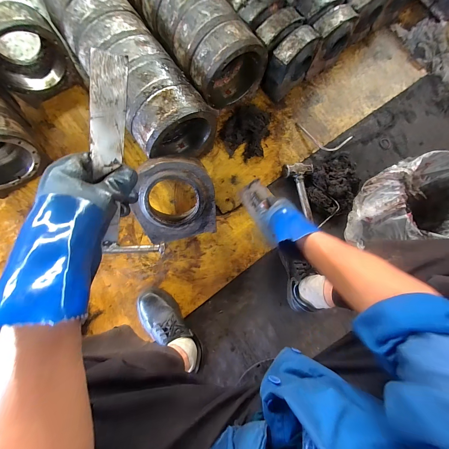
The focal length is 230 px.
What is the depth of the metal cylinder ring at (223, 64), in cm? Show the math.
Edge pixels: (197, 88), (260, 40)
Real size ≈ 24.9 cm
Apparent size = √((260 − 197)² + (88 − 40)²) = 79 px
Distance = focal length × real size / apparent size = 230 × 24.9 / 79 = 72.5 cm
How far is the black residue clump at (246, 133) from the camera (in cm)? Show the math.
Edge pixels: (245, 104), (245, 161)
Real size ≈ 20.4 cm
Apparent size = 161 − 104 = 57 px
Distance = focal length × real size / apparent size = 230 × 20.4 / 57 = 82.3 cm
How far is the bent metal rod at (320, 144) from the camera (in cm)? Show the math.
Edge pixels: (295, 124), (353, 137)
Real size ≈ 21.3 cm
Apparent size = √((353 − 295)² + (137 − 124)²) = 59 px
Distance = focal length × real size / apparent size = 230 × 21.3 / 59 = 83.0 cm
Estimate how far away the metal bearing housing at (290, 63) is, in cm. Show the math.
Edge pixels: (318, 34), (262, 89)
Real size ≈ 27.3 cm
Apparent size = √((318 − 262)² + (89 − 34)²) = 78 px
Distance = focal length × real size / apparent size = 230 × 27.3 / 78 = 80.5 cm
